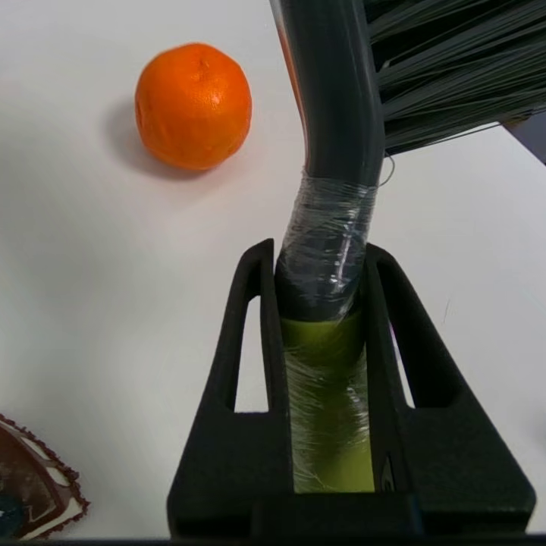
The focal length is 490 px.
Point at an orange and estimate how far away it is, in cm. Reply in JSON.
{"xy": [192, 107], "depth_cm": 27.9}
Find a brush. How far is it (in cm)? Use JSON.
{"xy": [326, 395], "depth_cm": 11.2}
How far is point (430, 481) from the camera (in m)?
0.068
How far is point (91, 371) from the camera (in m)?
0.271
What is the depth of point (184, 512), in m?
0.067
